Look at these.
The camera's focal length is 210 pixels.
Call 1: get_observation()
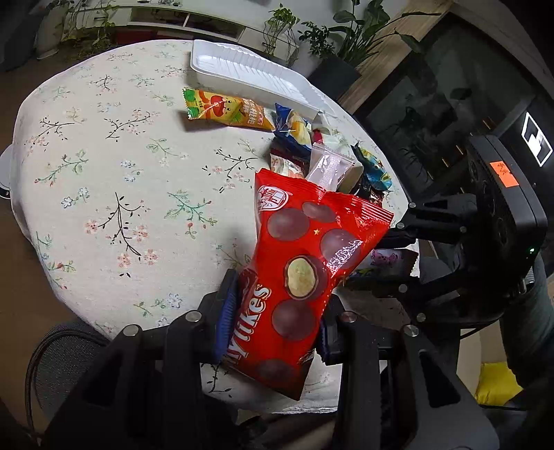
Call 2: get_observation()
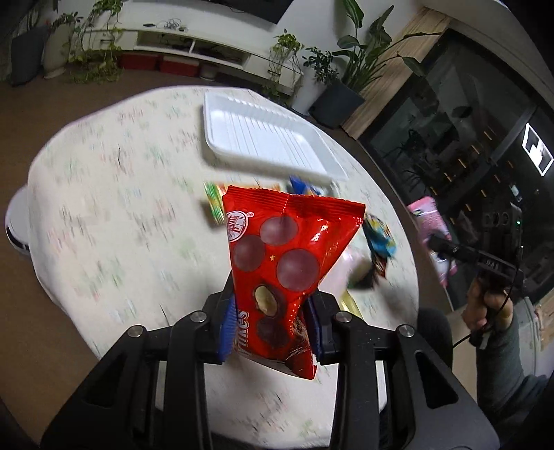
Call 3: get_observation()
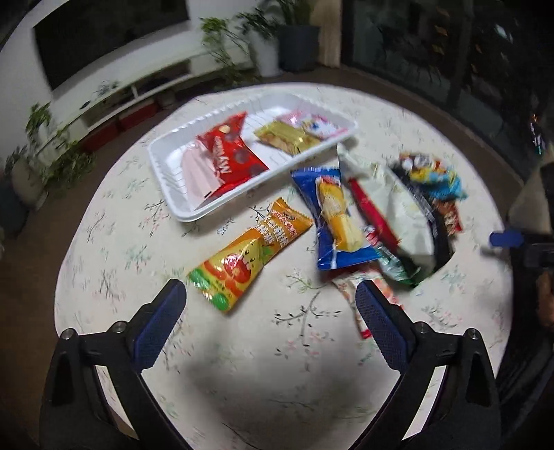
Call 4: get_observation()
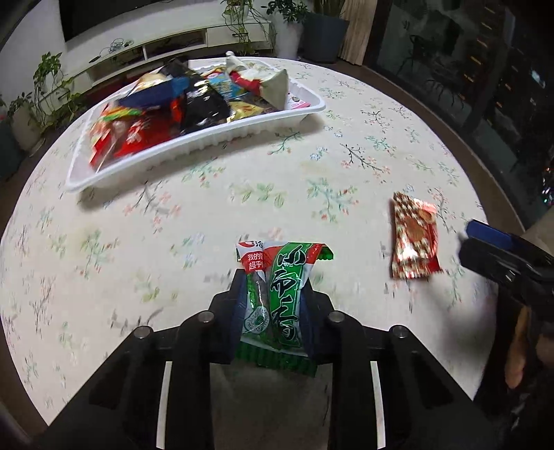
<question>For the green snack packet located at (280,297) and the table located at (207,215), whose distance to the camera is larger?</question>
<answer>table</answer>
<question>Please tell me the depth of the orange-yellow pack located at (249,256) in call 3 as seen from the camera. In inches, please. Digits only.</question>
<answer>8.1</answer>
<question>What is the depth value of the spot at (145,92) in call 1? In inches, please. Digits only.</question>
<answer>8.0</answer>
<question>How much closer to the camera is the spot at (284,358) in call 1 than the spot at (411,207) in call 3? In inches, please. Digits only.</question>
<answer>4.7</answer>
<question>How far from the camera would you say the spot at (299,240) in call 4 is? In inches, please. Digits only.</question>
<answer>6.2</answer>
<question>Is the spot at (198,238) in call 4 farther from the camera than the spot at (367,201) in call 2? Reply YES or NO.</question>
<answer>NO</answer>
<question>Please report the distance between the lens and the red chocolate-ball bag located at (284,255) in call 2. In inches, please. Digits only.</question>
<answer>3.4</answer>
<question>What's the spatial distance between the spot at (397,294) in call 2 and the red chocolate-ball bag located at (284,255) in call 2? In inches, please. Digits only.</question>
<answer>13.9</answer>
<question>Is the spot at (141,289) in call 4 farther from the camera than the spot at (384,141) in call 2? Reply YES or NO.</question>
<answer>NO</answer>
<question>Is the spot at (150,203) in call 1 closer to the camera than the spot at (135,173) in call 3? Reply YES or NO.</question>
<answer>YES</answer>
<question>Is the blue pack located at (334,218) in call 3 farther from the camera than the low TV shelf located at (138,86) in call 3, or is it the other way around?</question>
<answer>low TV shelf</answer>
